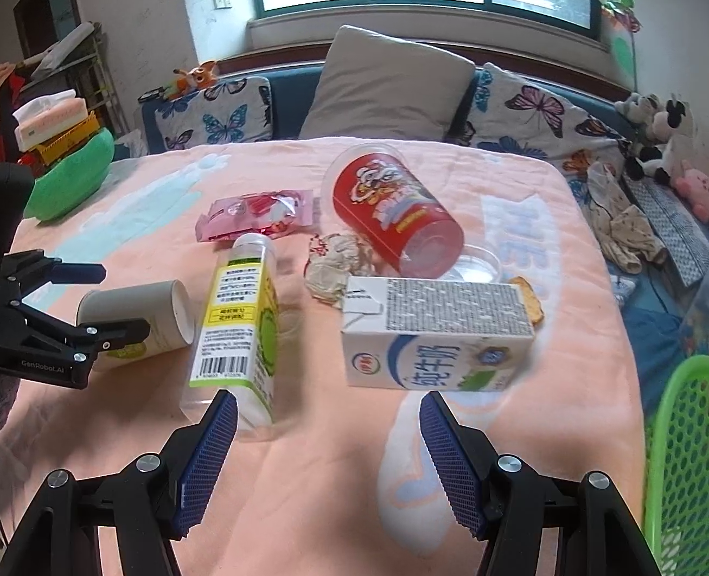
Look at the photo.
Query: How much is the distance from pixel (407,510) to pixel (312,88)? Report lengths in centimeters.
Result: 130.4
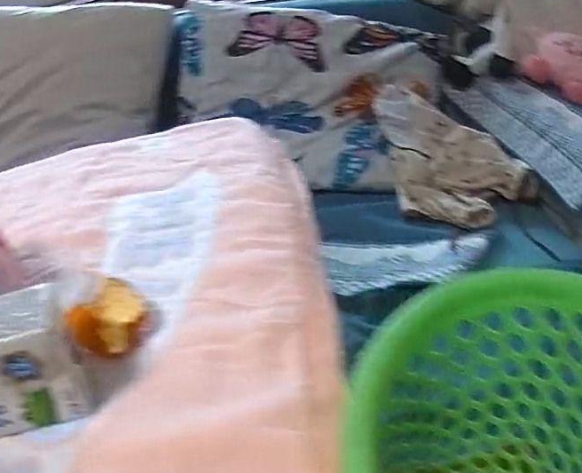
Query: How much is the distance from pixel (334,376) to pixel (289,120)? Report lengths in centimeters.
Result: 94.1
